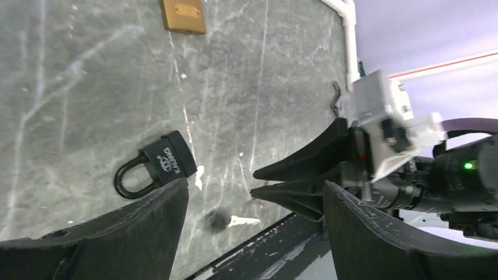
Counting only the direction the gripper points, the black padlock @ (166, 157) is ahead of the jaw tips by 11 centimetres.
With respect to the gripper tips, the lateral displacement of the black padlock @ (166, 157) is 11 centimetres left.
